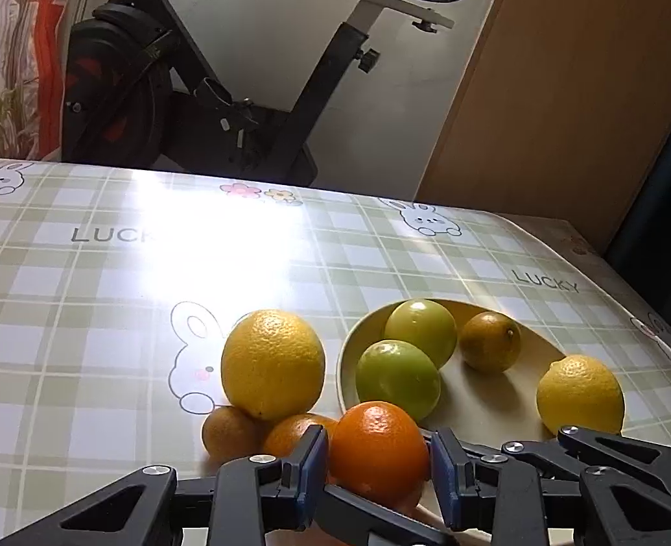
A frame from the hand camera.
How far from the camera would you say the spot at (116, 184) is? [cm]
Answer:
Around 41.0 cm.
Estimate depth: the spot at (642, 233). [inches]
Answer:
Around 24.0 in.
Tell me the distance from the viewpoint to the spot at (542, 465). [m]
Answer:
Around 0.145 m.
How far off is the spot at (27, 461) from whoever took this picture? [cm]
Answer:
Around 18.3 cm.
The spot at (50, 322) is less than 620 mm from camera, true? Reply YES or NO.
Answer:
YES.
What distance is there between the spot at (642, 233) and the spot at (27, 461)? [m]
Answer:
Around 0.748 m.
